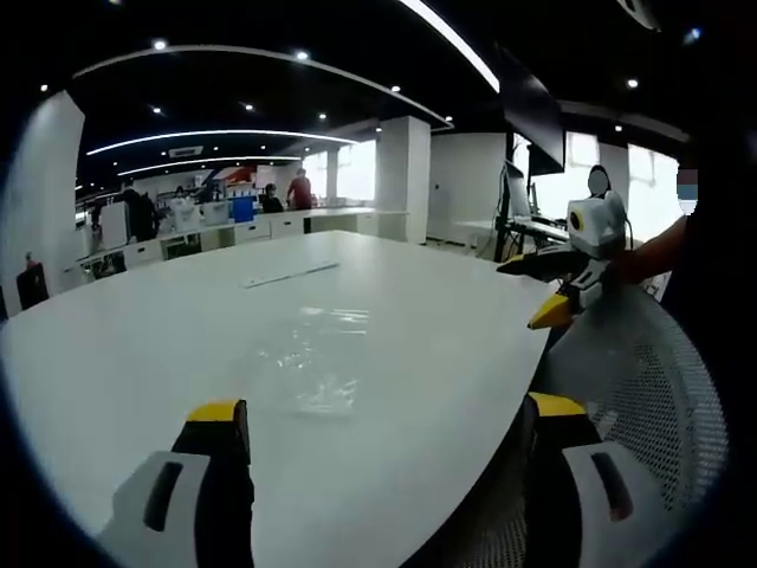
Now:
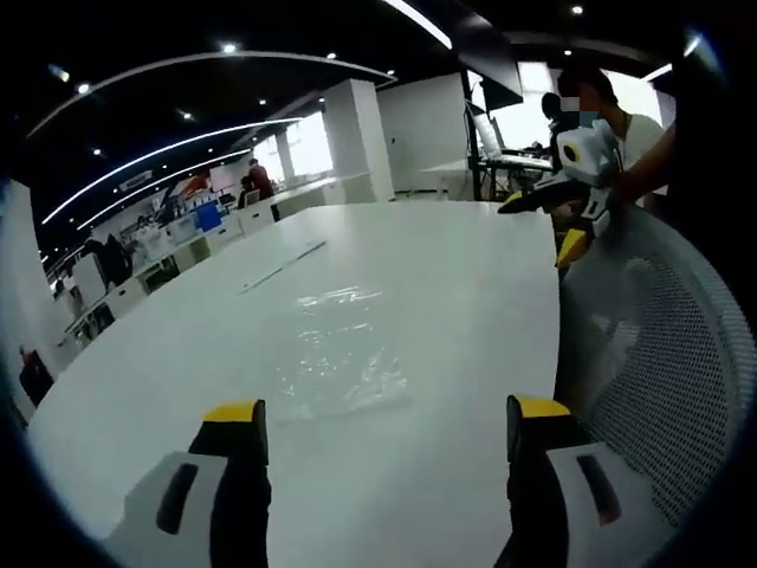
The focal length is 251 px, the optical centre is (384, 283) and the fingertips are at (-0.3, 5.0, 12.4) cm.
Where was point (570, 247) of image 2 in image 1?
[548, 310]
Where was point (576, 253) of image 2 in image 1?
[555, 318]
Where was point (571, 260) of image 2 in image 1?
[549, 325]
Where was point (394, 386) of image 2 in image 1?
[342, 403]
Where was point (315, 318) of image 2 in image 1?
[309, 329]
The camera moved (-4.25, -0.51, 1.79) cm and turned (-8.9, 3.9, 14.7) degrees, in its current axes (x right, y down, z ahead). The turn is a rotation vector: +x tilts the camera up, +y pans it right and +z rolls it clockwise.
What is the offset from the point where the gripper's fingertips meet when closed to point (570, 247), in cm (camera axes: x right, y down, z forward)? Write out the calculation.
In image 1: (548, 310)
Lens distortion: too large to triangulate
Depth by eye ≈ 21.4 cm
Right of the camera ≈ 20.1 cm
Down from the camera ≈ -3.8 cm
Offset = (right, down, depth) - fingertips = (20.1, -3.8, 21.4) - (-0.3, 5.0, 12.4) = (20.4, -8.8, 9.0) cm
Between the fingers? no
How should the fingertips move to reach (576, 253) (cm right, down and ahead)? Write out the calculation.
In image 1: (555, 318)
Lens distortion: too large to triangulate
Depth by eye ≈ 21.4 cm
Right of the camera ≈ 21.1 cm
Down from the camera ≈ -3.2 cm
Offset = (right, down, depth) - fingertips = (21.1, -3.2, 21.4) - (-0.3, 5.0, 12.4) = (21.4, -8.2, 9.0) cm
Between the fingers? no
